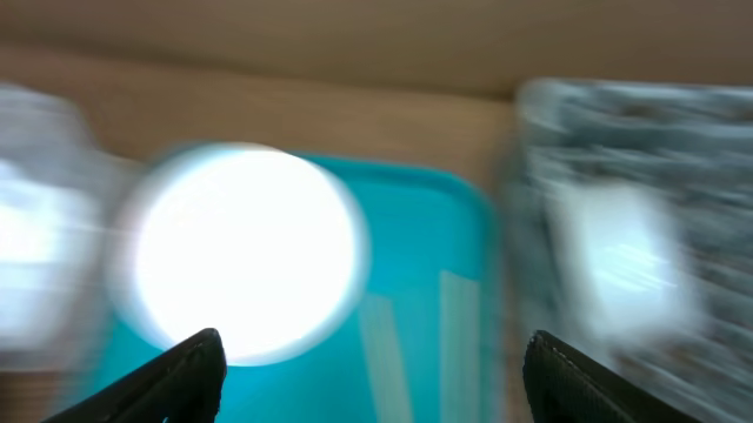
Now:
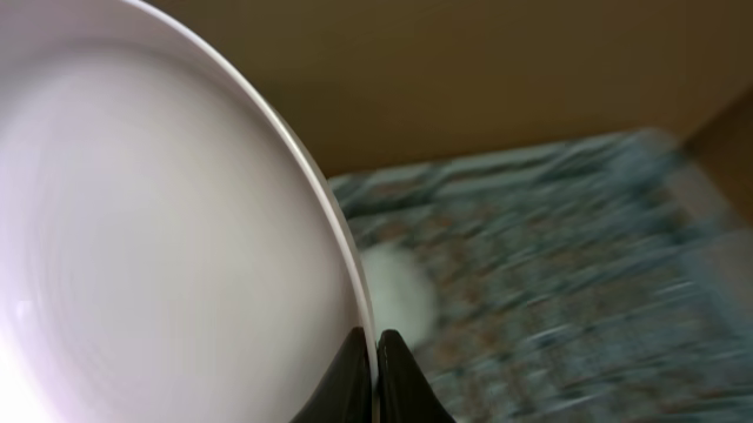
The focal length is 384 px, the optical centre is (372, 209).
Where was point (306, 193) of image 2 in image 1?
moved
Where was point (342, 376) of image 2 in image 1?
on the gripper
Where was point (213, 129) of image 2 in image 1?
moved
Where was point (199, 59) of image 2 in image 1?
moved
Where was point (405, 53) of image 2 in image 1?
out of view
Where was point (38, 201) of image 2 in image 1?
out of view
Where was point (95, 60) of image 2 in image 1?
out of view
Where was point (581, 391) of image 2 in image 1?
out of view
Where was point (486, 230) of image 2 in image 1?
[695, 195]
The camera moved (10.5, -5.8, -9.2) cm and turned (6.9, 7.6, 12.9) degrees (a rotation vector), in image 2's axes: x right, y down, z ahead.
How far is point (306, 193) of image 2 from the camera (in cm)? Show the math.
Same point in image 1: it moved, so can't triangulate
Depth ≈ 10.3 cm
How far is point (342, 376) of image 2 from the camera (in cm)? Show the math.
Same point in image 1: it moves with the camera, so can't triangulate
Depth ≈ 6.9 cm
